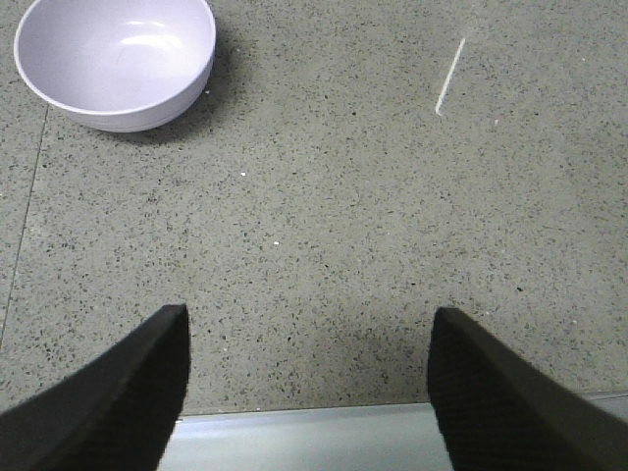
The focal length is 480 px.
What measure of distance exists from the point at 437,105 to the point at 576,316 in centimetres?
18.7

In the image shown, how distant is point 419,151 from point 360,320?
141 mm

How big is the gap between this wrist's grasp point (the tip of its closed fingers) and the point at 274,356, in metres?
0.20

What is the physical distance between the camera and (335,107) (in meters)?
0.39

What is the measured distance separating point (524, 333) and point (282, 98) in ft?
0.81

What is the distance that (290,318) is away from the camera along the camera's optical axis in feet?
1.05

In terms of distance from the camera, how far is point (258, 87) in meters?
0.39

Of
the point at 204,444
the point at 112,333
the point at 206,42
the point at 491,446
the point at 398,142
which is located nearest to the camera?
the point at 491,446

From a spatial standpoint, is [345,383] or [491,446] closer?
[491,446]

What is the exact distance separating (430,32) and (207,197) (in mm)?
244

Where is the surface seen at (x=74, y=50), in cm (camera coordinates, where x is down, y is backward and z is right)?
(-12.7, -36.8, -17.9)

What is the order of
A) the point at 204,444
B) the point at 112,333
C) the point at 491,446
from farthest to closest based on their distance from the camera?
the point at 112,333 → the point at 204,444 → the point at 491,446

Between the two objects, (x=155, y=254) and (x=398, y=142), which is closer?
(x=155, y=254)

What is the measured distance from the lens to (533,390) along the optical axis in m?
0.08

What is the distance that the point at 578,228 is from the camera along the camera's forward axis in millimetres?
357

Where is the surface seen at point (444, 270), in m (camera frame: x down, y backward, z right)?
(0.035, -0.339, 0.091)

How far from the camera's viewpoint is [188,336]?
11.5cm

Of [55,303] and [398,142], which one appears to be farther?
[398,142]

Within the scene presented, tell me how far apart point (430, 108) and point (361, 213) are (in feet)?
0.37

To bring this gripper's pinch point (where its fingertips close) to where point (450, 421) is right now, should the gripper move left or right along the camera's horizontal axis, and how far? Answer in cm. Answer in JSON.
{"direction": "right", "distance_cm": 3.0}

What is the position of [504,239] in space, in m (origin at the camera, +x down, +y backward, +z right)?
(0.014, -0.350, 0.137)

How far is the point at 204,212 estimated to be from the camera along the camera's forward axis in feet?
1.14

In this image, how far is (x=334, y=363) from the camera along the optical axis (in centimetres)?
31.0

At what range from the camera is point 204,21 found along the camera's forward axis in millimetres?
351

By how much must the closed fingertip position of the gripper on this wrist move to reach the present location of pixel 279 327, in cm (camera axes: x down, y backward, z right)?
(4.0, -19.7, -2.2)

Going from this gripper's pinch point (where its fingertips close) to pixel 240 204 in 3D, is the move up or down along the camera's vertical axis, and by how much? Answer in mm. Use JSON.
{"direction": "up", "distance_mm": 41}

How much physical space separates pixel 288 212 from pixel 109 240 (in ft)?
0.41
